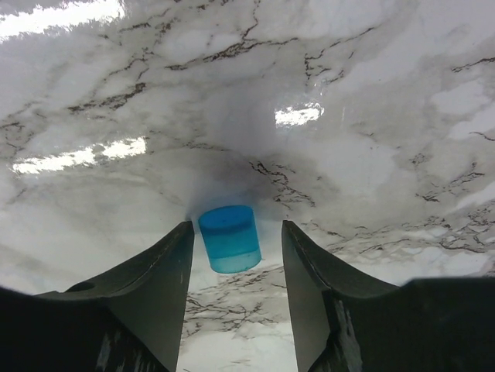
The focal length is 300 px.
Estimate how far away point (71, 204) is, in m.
0.136
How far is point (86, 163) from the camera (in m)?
0.125
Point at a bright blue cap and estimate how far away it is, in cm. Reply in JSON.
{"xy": [227, 228], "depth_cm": 14.4}
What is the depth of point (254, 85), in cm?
11.6
